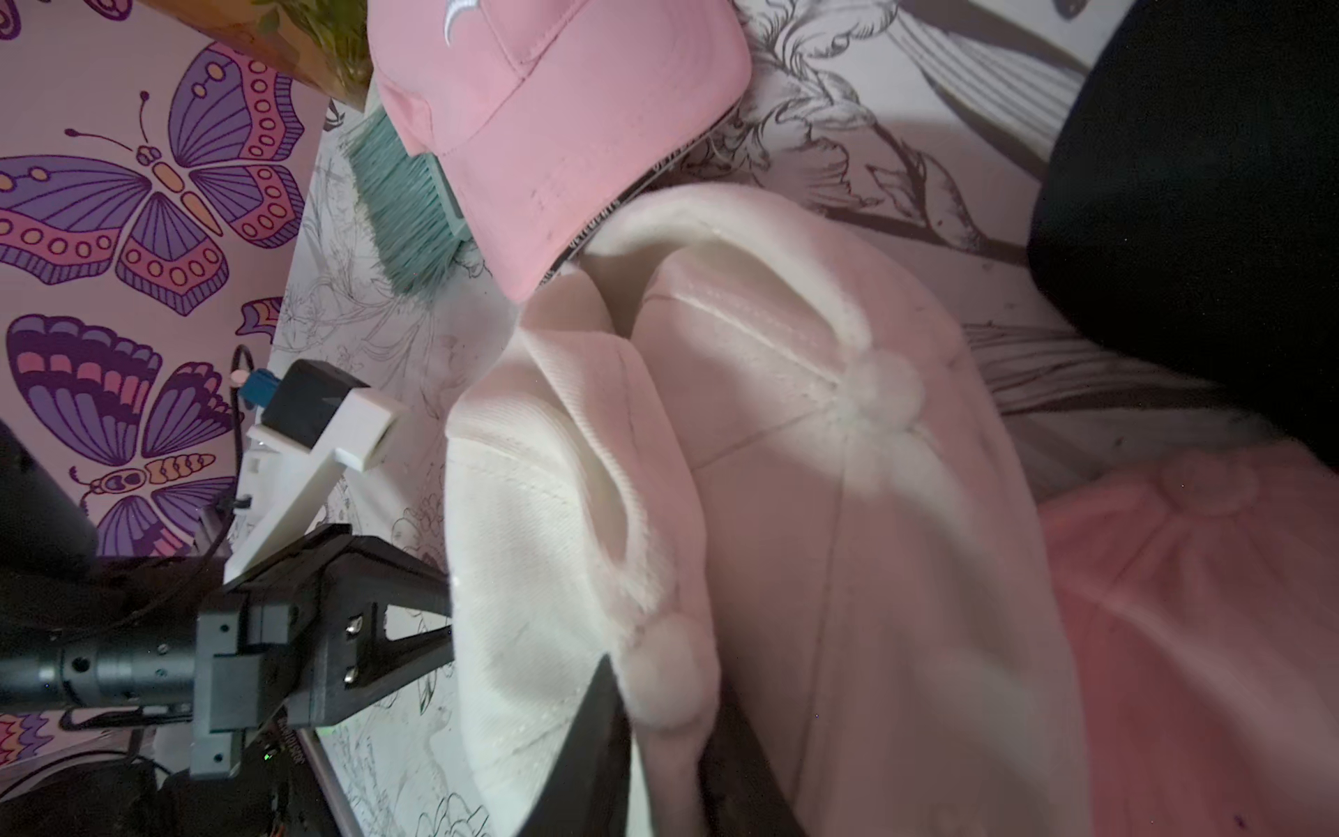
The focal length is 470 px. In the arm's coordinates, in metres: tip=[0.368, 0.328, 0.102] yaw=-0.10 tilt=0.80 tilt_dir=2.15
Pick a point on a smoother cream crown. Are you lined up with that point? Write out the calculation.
Smoother cream crown: at (869, 543)
Going straight down, the gripper lands at: (797, 589)
Error right in the picture: about 0.038 m
Error up in the picture: about 0.027 m
Picture right, in the arm's axes = (cos(yaw), sin(yaw)) = (cos(-0.10), sin(-0.10)) = (0.995, -0.100)
Picture up, in the arm's axes = (-sin(yaw), cos(yaw)) = (0.100, 0.995)
Move = error right * picture right + error up * picture up = 0.038 * (0.995, -0.100) + 0.027 * (0.100, 0.995) = (0.041, 0.023) m
New position = tip + move = (0.368, 0.328) + (0.041, 0.023) = (0.409, 0.351) m
Distance to move = sqrt(0.041^2 + 0.023^2) = 0.047 m
Lined up (within 0.02 m)? 0.047 >= 0.02, so no
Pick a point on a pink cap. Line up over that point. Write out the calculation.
Pink cap: at (565, 123)
Going straight down, the gripper lands at: (797, 589)
Error right in the picture: about -0.070 m
Error up in the picture: about 0.168 m
Picture right, in the arm's axes = (cos(yaw), sin(yaw)) = (cos(-0.10), sin(-0.10)) = (0.995, -0.100)
Picture up, in the arm's axes = (-sin(yaw), cos(yaw)) = (0.100, 0.995)
Move = error right * picture right + error up * picture up = -0.070 * (0.995, -0.100) + 0.168 * (0.100, 0.995) = (-0.053, 0.174) m
New position = tip + move = (0.368, 0.328) + (-0.053, 0.174) = (0.315, 0.502) m
Distance to move = sqrt((-0.053)^2 + 0.174^2) = 0.182 m
Already lined up (within 0.02 m)? 0.182 >= 0.02, so no
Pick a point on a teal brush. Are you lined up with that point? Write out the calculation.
Teal brush: at (405, 196)
Going straight down, the gripper lands at: (797, 589)
Error right in the picture: about -0.233 m
Error up in the picture: about 0.202 m
Picture right, in the arm's axes = (cos(yaw), sin(yaw)) = (cos(-0.10), sin(-0.10)) = (0.995, -0.100)
Picture up, in the arm's axes = (-sin(yaw), cos(yaw)) = (0.100, 0.995)
Move = error right * picture right + error up * picture up = -0.233 * (0.995, -0.100) + 0.202 * (0.100, 0.995) = (-0.212, 0.224) m
New position = tip + move = (0.368, 0.328) + (-0.212, 0.224) = (0.156, 0.552) m
Distance to move = sqrt((-0.212)^2 + 0.224^2) = 0.308 m
Lined up (within 0.02 m)? 0.308 >= 0.02, so no
